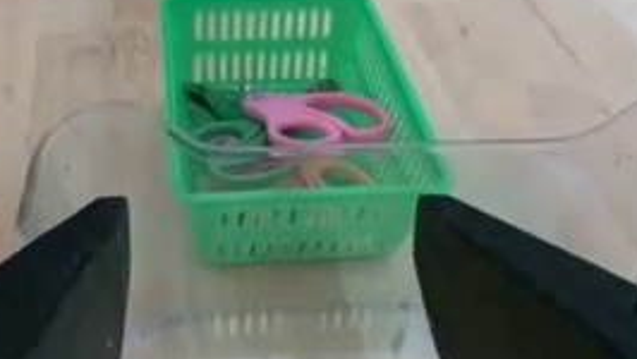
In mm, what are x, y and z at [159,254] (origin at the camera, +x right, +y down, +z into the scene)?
(-72, 34, 346)

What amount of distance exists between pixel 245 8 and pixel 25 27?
151mm

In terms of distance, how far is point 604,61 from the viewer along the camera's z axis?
1.628 feet

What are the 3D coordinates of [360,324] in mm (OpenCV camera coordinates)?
(16, 59, 336)

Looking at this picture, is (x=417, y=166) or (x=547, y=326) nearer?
(x=547, y=326)

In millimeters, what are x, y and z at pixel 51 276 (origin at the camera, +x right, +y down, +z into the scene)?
(-27, 10, 76)

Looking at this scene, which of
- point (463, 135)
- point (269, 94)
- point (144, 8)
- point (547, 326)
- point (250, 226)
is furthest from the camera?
point (144, 8)

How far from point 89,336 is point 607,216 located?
35.5 cm

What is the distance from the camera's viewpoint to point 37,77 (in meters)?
0.424

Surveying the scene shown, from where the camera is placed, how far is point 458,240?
9.6 centimetres

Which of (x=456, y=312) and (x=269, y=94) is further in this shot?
(x=269, y=94)

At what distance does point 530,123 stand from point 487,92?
0.105ft

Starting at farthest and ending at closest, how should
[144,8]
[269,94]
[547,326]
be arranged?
[144,8] > [269,94] > [547,326]

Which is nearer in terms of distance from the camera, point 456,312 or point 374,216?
point 456,312

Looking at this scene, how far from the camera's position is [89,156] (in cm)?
38.4

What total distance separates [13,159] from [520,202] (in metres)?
0.252

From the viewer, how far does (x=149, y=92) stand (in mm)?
427

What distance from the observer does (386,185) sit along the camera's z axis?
331 millimetres

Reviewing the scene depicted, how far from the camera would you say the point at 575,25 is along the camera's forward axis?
20.58 inches

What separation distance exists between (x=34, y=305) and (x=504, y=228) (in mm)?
55

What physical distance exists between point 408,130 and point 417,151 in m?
0.021

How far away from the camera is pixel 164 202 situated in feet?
1.211

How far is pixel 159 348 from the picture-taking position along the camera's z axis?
31.3cm
